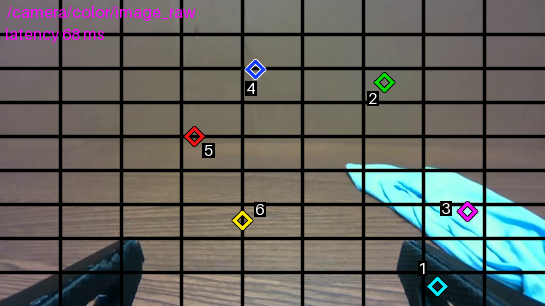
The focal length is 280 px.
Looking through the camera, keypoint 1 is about 0.08 meters away.
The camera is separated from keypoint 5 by 0.67 meters.
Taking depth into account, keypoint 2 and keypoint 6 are 0.40 meters apart.
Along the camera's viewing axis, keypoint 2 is 0.56 meters out.
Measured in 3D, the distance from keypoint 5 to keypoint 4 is 0.22 meters.
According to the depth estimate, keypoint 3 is 0.36 meters from the camera.
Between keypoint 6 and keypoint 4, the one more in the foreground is keypoint 6.
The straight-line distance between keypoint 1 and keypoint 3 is 0.36 meters.
